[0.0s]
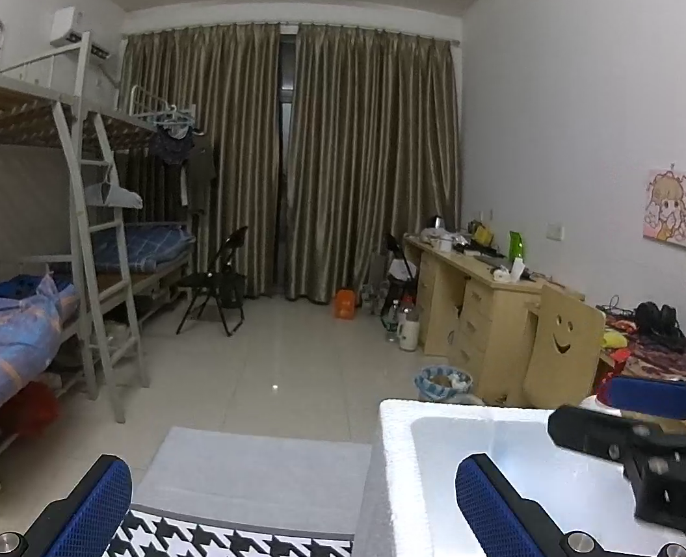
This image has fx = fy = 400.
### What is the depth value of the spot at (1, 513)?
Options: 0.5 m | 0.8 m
0.8 m

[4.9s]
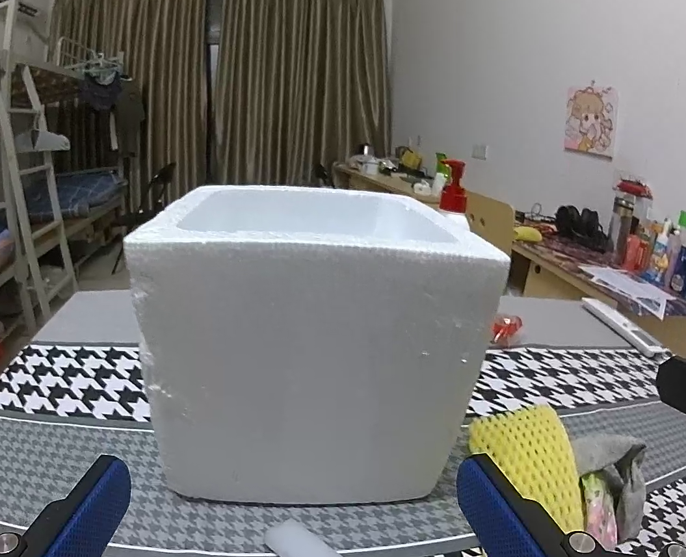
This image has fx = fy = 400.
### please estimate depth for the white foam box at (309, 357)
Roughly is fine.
0.2 m

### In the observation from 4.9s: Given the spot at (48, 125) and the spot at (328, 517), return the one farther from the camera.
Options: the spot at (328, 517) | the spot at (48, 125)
the spot at (48, 125)

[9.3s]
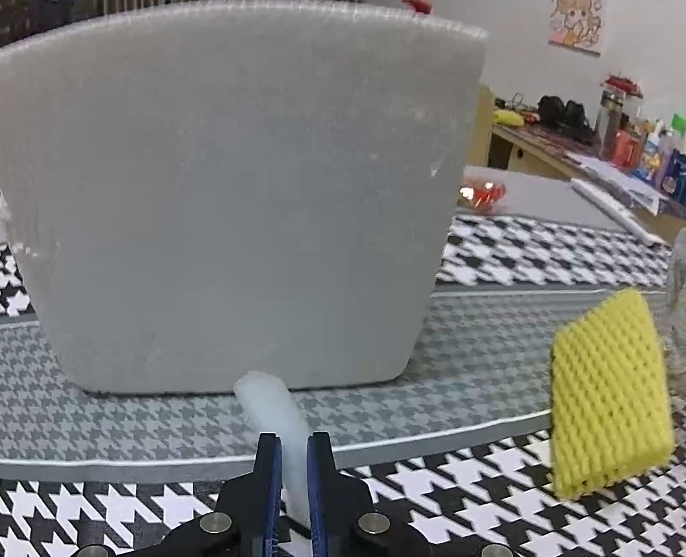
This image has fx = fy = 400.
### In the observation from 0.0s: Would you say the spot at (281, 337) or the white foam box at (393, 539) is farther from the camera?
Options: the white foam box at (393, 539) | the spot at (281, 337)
the spot at (281, 337)

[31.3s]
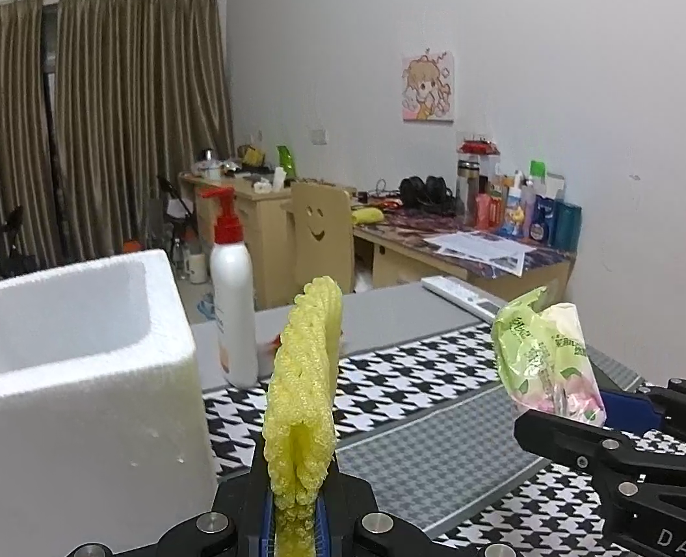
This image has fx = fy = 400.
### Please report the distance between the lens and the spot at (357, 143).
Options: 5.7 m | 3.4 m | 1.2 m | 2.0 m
2.0 m

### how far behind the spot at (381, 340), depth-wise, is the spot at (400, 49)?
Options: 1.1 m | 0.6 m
1.1 m

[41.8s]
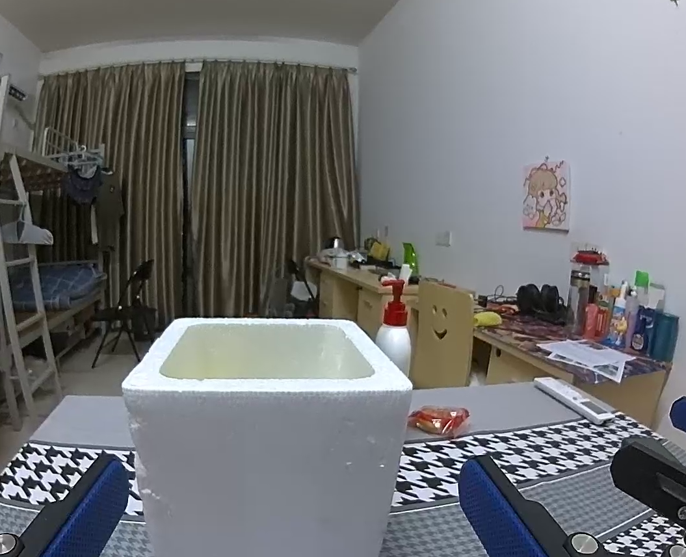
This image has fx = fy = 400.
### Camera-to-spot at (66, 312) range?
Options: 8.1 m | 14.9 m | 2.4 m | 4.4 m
2.4 m

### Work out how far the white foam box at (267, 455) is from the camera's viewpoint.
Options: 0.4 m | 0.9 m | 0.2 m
0.2 m

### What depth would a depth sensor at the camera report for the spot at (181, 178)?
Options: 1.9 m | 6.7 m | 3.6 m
3.6 m

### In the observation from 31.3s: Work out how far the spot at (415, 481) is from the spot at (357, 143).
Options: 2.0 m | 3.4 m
2.0 m

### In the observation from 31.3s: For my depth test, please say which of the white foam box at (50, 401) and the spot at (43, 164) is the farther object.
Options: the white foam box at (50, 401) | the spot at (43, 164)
the spot at (43, 164)

